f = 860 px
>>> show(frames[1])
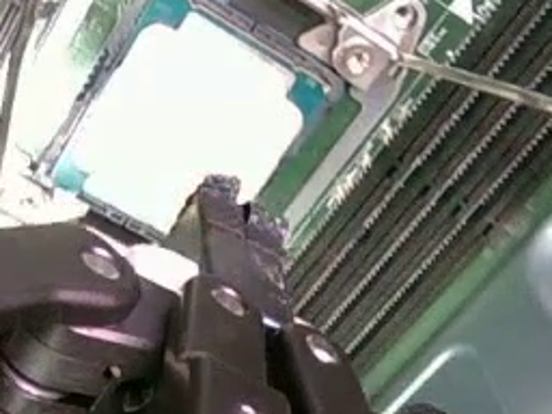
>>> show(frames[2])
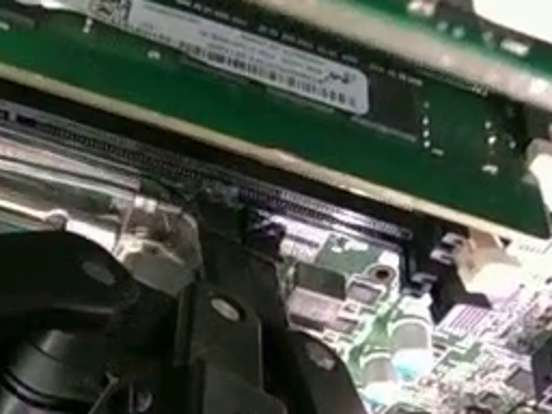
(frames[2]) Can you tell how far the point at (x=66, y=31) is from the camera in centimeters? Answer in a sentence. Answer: The point at (x=66, y=31) lies at roughly 10 cm from the camera.
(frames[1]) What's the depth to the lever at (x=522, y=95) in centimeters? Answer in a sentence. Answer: The scene depth at the lever at (x=522, y=95) is 16 cm.
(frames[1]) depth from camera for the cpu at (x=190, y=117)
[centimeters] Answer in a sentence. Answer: The distance between the lens and the cpu at (x=190, y=117) is 20 cm.
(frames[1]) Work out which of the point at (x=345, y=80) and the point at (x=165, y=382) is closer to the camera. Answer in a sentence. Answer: Out of the point at (x=345, y=80) and the point at (x=165, y=382), closest to the camera is the point at (x=165, y=382).
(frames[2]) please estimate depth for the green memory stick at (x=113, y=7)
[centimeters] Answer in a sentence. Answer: Seen from the camera, the green memory stick at (x=113, y=7) lies at a depth of 11 cm.
